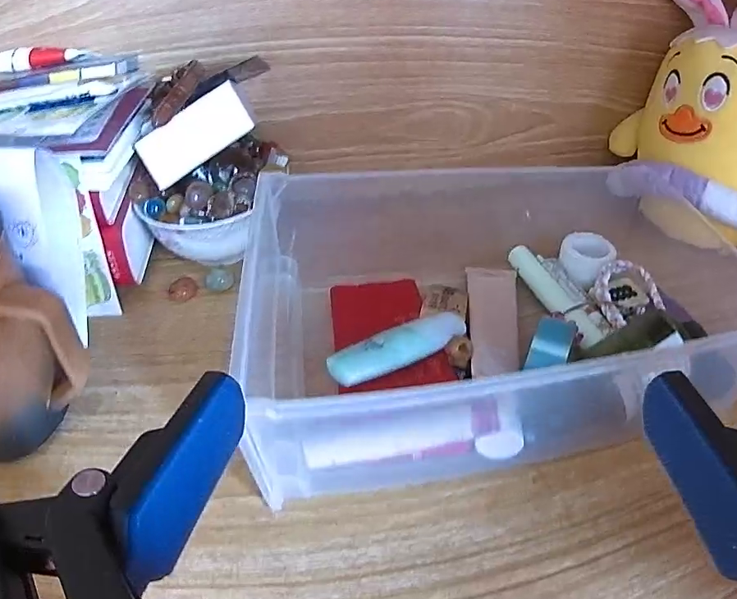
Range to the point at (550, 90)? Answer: 0.371 m
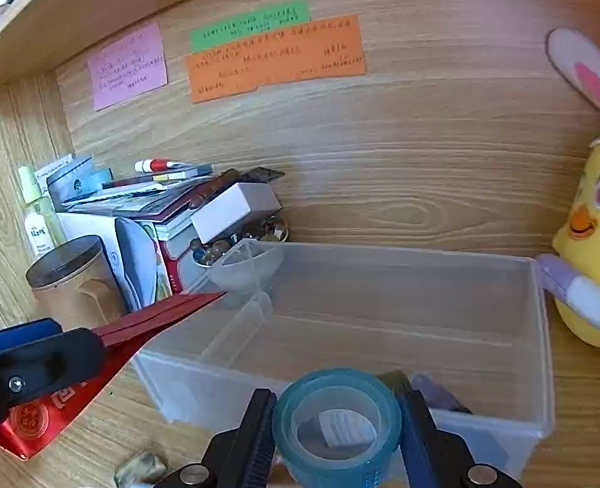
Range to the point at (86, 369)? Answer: 0.119 m
